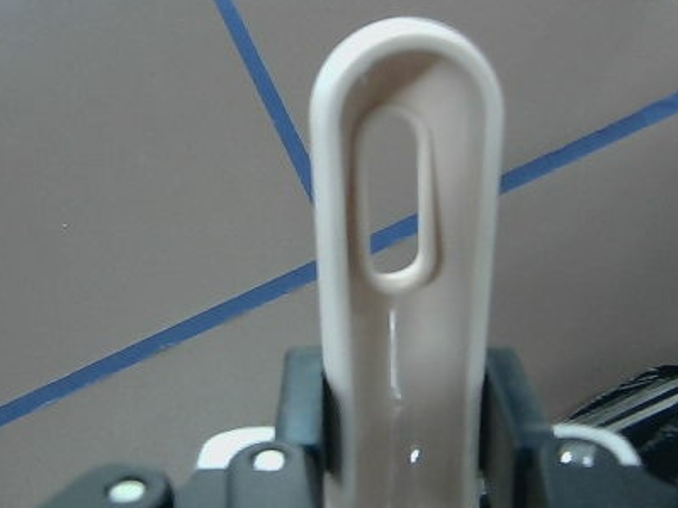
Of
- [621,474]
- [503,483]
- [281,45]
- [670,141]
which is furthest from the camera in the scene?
[281,45]

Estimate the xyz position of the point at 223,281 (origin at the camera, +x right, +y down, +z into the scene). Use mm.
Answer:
(-62, 14, 428)

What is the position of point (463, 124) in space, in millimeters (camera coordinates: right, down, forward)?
(21, -22, 132)

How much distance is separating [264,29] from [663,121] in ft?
0.742

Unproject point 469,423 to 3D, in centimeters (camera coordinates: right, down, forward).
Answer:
(2.5, 3.2, 15.2)

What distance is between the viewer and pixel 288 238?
0.429 m

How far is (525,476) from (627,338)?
0.308 m

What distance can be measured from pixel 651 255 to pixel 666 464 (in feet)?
0.419

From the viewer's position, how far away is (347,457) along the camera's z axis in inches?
6.07

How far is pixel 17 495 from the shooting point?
16.56 inches

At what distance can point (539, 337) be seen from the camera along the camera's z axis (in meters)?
0.409

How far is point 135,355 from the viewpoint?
0.426m

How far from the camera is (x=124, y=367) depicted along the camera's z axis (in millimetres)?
426

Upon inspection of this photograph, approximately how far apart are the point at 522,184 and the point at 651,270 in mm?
79

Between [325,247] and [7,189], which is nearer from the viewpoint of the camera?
[325,247]

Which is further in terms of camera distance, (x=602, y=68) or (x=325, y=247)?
(x=602, y=68)

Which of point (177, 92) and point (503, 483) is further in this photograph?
point (177, 92)

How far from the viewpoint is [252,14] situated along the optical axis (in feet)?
1.479

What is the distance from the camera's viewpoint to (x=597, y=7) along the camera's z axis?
1.419ft

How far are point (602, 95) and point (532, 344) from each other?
140mm

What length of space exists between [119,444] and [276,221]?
5.52 inches

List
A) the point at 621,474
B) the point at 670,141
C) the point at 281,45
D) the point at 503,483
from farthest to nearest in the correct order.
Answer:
the point at 281,45 → the point at 670,141 → the point at 503,483 → the point at 621,474

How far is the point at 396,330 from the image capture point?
151mm
